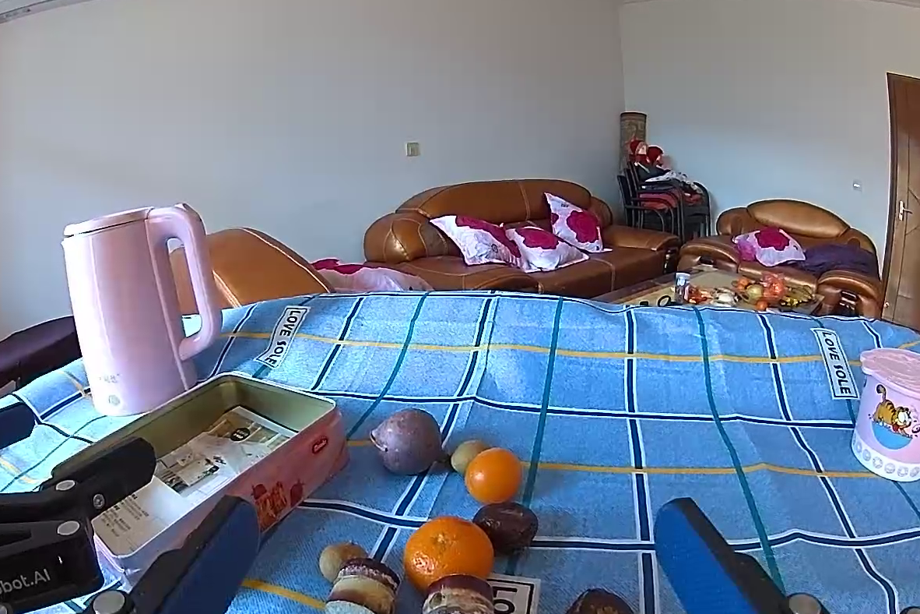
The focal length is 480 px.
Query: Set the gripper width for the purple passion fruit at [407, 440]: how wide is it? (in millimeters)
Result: Approximately 48 mm
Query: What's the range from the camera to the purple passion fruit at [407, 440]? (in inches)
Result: Approximately 12.6 in
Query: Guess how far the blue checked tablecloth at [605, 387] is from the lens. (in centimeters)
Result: Approximately 42.7 cm
